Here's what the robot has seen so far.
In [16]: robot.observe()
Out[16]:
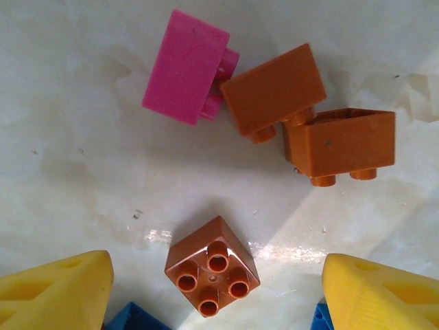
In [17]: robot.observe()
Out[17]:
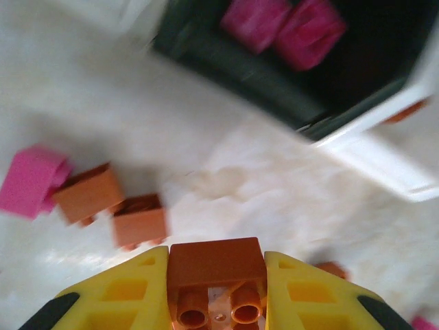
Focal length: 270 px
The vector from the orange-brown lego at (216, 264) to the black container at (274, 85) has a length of 0.109 m.
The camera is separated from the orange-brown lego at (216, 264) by 0.081 m.
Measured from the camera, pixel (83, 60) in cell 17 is 0.158 m away.
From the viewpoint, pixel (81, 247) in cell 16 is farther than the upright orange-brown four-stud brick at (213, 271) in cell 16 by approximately 0.022 m.
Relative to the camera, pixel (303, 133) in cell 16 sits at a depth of 0.096 m.
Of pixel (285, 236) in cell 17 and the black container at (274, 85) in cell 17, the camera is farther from pixel (285, 236) in cell 17.
